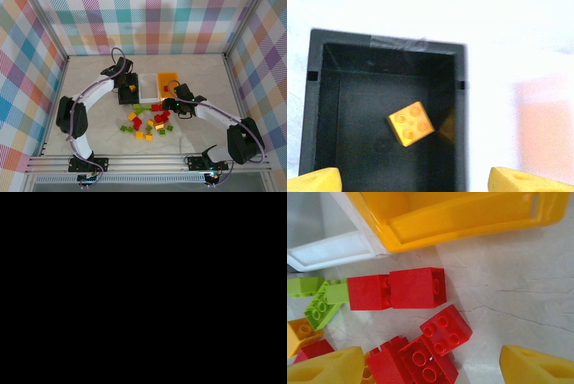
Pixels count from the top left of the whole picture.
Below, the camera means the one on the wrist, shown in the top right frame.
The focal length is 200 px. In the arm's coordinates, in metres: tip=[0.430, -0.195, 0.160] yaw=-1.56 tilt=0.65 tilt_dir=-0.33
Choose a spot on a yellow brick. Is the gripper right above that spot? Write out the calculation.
Yellow brick: at (410, 124)
Where the gripper would land: (384, 153)
Offset right in the image ≈ 0.019 m
Offset up in the image ≈ 0.030 m
Image right, in the arm's axes = (cos(yaw), sin(yaw)) = (cos(-1.56), sin(-1.56)) = (0.011, -1.000)
Image up, in the arm's axes = (-sin(yaw), cos(yaw)) = (1.000, 0.011)
Move = offset right × image right + offset up × image up = 0.019 × (0.011, -1.000) + 0.030 × (1.000, 0.011) = (0.030, -0.019) m
New position = tip + move = (0.430, -0.195) + (0.030, -0.019) = (0.460, -0.214) m
Length of the move = √(0.030² + (-0.019)²) = 0.036 m
Lined up (within 0.02 m)? 0.036 ≥ 0.02, so no
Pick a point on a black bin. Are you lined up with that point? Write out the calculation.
Black bin: at (319, 106)
Where the gripper would land: (384, 153)
Offset right in the image ≈ -0.055 m
Offset up in the image ≈ 0.041 m
Image right, in the arm's axes = (cos(yaw), sin(yaw)) = (cos(-1.56), sin(-1.56)) = (0.011, -1.000)
Image up, in the arm's axes = (-sin(yaw), cos(yaw)) = (1.000, 0.011)
Move = offset right × image right + offset up × image up = -0.055 × (0.011, -1.000) + 0.041 × (1.000, 0.011) = (0.040, 0.055) m
New position = tip + move = (0.430, -0.195) + (0.040, 0.055) = (0.470, -0.140) m
Length of the move = √(0.040² + 0.055²) = 0.068 m
Lined up (within 0.02 m)? 0.068 ≥ 0.02, so no
